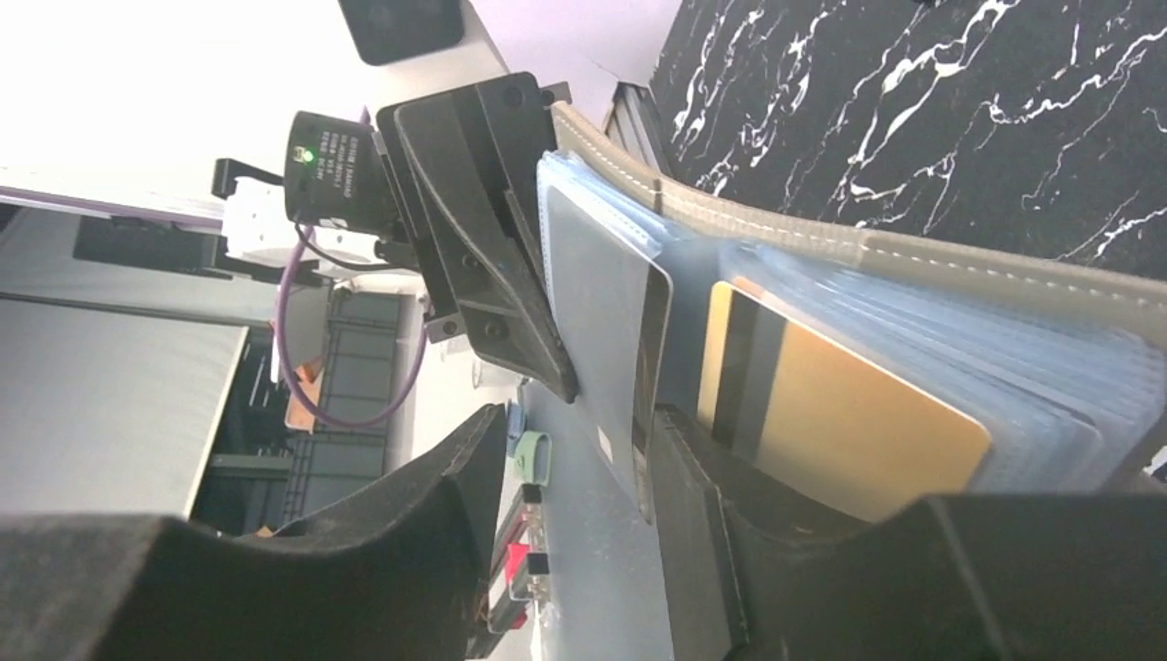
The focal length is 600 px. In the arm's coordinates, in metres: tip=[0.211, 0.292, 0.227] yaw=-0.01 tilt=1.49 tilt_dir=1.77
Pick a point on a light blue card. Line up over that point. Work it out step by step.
Light blue card: pixel (607, 332)
Where the gripper would land: (1099, 475)
Gap right in the picture ≈ 0.008 m (measured parallel to the ground, though from here the point appears left of the landing spot)
Gap up in the picture ≈ 0.020 m
Picture right, in the arm's axes = (cos(yaw), sin(yaw)) = (cos(-0.01), sin(-0.01)) = (1.000, -0.010)
Picture up, in the arm's axes = (-sin(yaw), cos(yaw)) = (0.010, 1.000)
Move = gap right × picture right + gap up × picture up = 0.008 × (1.000, -0.010) + 0.020 × (0.010, 1.000) = (0.008, 0.020) m
Goal = tip + move = (0.211, 0.292) + (0.008, 0.020) = (0.219, 0.312) m
Length of the move = √(0.008² + 0.020²) = 0.022 m
Lined up already (within 0.02 m)? 0.022 ≥ 0.02, so no
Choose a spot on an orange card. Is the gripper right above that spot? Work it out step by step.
Orange card: pixel (859, 420)
Where the gripper would land: (1099, 475)
Gap right in the picture ≈ 0.060 m (measured parallel to the ground, though from here the point appears left of the landing spot)
Gap up in the picture ≈ -0.019 m (measured parallel to the ground, though from here the point appears above the landing spot)
Picture right, in the arm's axes = (cos(yaw), sin(yaw)) = (cos(-0.01), sin(-0.01)) = (1.000, -0.010)
Picture up, in the arm's axes = (-sin(yaw), cos(yaw)) = (0.010, 1.000)
Move = gap right × picture right + gap up × picture up = 0.060 × (1.000, -0.010) + (-0.019) × (0.010, 1.000) = (0.060, -0.020) m
Goal = tip + move = (0.211, 0.292) + (0.060, -0.020) = (0.271, 0.272) m
Length of the move = √(0.060² + (-0.020)²) = 0.063 m
Lined up (within 0.02 m)? 0.063 ≥ 0.02, so no
